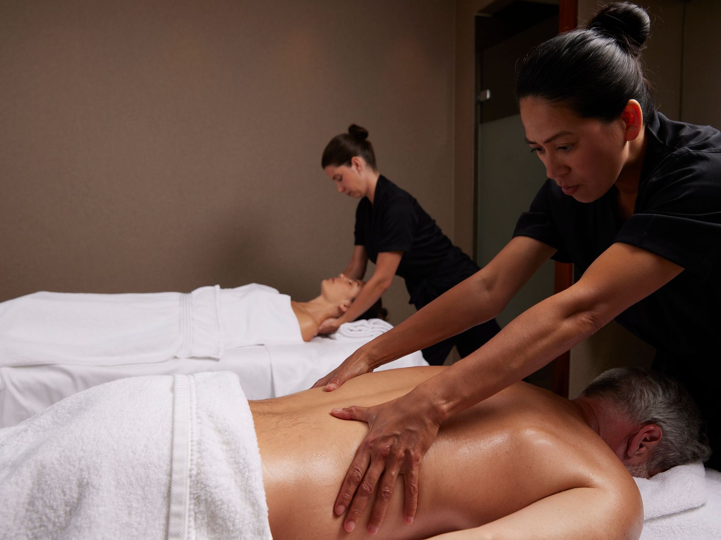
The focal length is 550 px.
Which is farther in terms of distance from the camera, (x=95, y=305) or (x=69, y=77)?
(x=69, y=77)

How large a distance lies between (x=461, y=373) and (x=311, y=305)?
1.78 m

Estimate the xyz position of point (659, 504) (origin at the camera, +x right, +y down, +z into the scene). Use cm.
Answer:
(60, 47, 111)

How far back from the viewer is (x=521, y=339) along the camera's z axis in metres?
0.96

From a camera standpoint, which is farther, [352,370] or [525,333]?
[352,370]

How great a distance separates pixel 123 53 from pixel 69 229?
1.03 metres

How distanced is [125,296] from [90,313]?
0.34m

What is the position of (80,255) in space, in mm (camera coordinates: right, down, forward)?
(-1589, -82, 3151)

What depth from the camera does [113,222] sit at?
3176mm

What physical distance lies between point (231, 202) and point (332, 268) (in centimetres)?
76

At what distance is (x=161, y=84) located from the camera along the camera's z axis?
10.5ft

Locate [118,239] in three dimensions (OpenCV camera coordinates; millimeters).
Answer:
(-1394, -175, 3198)

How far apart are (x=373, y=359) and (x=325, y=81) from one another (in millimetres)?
2518

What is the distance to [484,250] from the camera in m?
3.48

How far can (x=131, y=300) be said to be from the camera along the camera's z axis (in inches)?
92.3

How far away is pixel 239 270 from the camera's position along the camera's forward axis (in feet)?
11.3

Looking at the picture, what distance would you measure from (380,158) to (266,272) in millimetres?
1044

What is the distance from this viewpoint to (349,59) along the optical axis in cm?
349

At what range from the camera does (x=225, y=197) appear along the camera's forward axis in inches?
132

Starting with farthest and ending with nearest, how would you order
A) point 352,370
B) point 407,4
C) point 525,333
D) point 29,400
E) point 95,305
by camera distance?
point 407,4, point 95,305, point 29,400, point 352,370, point 525,333

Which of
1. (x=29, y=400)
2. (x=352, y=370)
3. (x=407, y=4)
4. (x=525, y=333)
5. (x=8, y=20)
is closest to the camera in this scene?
(x=525, y=333)

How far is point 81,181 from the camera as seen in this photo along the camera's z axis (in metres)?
3.11
